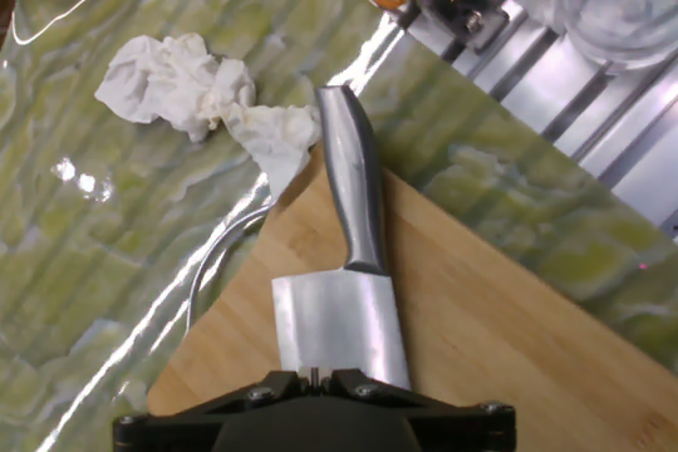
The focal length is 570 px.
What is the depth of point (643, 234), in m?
0.301
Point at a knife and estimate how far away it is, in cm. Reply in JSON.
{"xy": [334, 305], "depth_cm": 34.1}
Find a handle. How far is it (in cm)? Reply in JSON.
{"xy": [350, 155], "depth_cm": 33.5}
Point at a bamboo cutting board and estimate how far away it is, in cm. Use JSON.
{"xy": [504, 344], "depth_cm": 30.8}
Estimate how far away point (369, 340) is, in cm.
32.8
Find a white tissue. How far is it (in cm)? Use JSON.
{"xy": [168, 82], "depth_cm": 42.5}
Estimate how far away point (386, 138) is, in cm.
36.7
